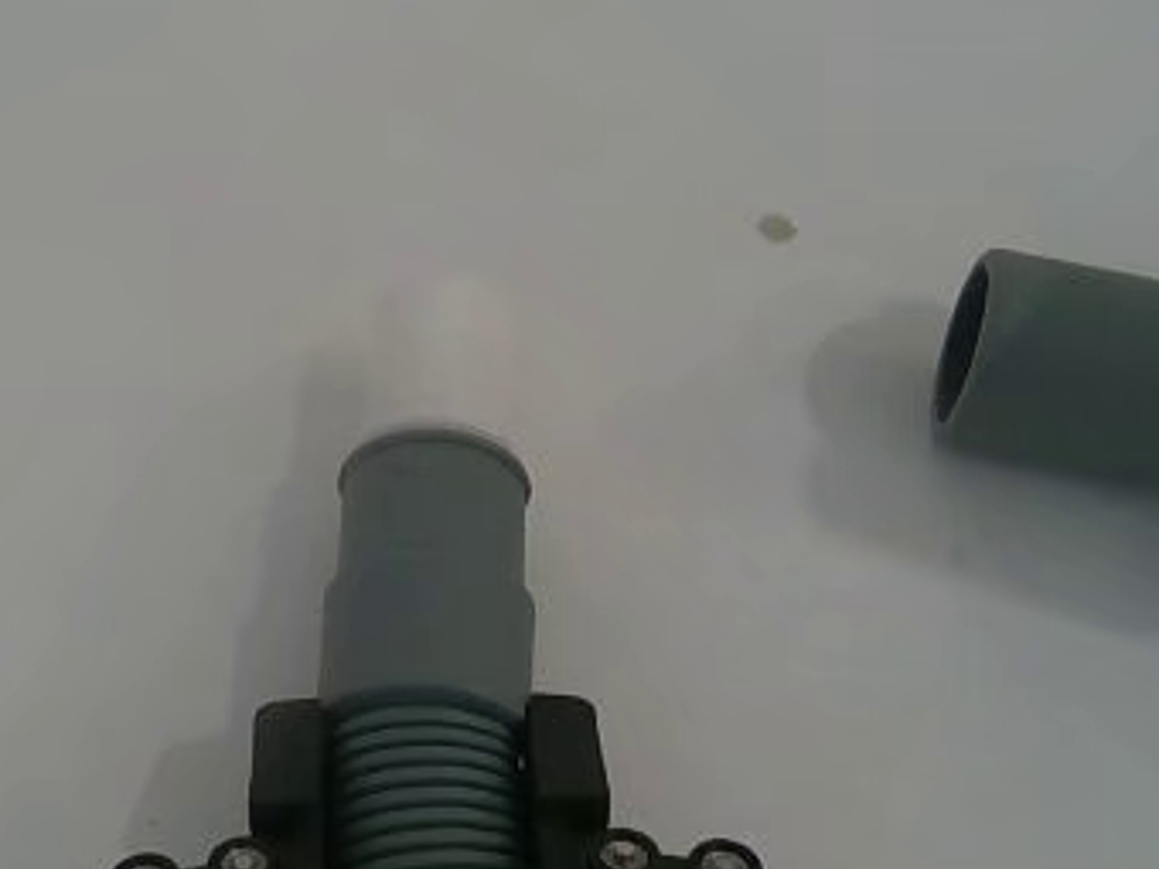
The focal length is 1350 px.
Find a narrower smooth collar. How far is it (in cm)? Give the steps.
Pixel: (434, 560)
Edges: (337, 560), (524, 574)
Apparent span = √((524 − 337)² + (574 − 560)²) = 188 px
Physical span ≈ 2.2 cm
Distance from the camera = focal length × physical span / apparent span = 1350 × 2.2 / 188 = 15.8 cm
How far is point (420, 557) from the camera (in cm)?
15.2
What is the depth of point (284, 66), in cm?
21.6
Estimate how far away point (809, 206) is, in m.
0.198
